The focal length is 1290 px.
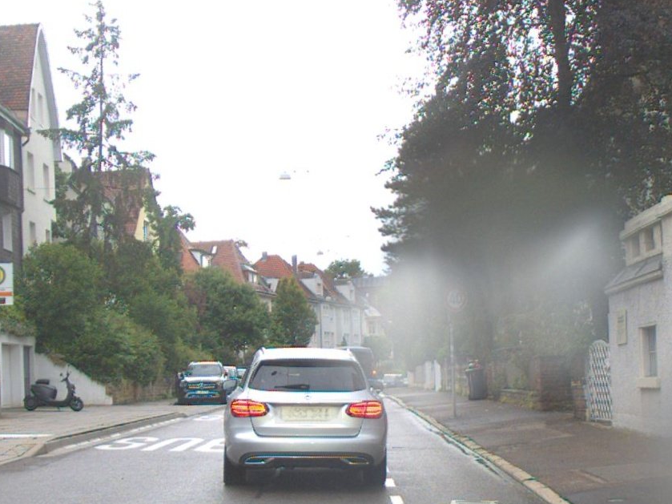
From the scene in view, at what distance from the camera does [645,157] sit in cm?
2508

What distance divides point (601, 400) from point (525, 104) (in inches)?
208

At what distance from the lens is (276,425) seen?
12.9m

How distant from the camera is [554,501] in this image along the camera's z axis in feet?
40.0

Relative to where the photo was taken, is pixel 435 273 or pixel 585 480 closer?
pixel 585 480

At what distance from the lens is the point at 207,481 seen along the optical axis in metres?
14.1

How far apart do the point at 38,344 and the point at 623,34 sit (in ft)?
106

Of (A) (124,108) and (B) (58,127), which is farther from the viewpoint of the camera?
(B) (58,127)

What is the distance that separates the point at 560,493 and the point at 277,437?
2841mm

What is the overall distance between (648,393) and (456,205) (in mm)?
6063

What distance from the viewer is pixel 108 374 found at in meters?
48.8

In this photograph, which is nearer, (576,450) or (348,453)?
(348,453)

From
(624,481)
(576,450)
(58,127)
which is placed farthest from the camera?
(58,127)

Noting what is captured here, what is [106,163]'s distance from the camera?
186 ft

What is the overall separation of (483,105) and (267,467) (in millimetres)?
12287

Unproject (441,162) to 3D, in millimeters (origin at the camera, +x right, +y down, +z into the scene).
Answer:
(2008, -1612, 24626)

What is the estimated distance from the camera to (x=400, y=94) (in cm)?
2234

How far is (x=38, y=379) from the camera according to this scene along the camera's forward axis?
4865 cm

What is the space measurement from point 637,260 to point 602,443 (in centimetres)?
308

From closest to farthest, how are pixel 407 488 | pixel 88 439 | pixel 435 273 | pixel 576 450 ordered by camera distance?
pixel 407 488 < pixel 576 450 < pixel 88 439 < pixel 435 273

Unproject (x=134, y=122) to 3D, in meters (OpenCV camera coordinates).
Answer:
(-9.13, -5.58, 59.38)

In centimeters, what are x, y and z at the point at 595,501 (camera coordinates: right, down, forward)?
(232, 213, 1143)

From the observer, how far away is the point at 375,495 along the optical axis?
12922 mm
